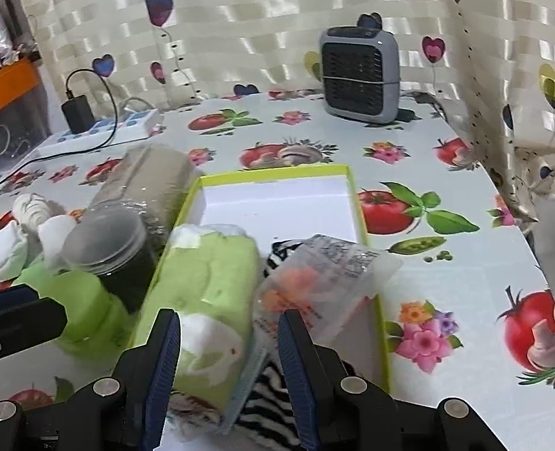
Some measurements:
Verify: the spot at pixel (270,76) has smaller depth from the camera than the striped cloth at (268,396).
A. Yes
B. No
B
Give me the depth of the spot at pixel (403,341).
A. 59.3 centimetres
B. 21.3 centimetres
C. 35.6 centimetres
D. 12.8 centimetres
B
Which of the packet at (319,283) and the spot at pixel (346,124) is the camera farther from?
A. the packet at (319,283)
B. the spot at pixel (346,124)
B
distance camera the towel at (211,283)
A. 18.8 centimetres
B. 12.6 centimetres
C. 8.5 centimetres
A
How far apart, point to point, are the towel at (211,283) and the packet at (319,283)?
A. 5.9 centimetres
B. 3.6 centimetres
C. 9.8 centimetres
A
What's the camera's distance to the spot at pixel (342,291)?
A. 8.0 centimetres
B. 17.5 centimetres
B
